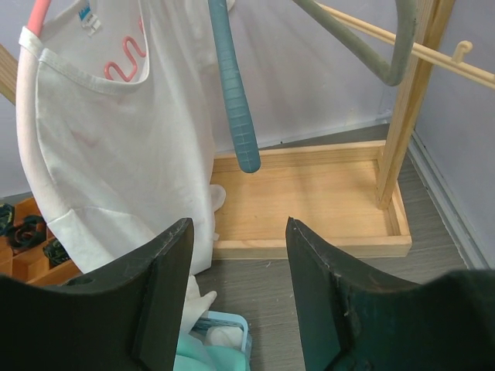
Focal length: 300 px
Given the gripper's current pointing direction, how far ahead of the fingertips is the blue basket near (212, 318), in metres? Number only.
0.062
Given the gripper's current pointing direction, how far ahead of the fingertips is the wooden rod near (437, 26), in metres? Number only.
0.225
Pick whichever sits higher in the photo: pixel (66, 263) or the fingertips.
the fingertips
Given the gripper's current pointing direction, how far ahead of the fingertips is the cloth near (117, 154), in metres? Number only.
0.172
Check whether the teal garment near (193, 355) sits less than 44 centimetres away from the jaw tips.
yes
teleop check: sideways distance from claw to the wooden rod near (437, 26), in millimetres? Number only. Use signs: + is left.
-190
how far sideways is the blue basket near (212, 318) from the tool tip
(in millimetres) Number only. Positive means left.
+45
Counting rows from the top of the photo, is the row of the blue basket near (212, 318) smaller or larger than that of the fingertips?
larger
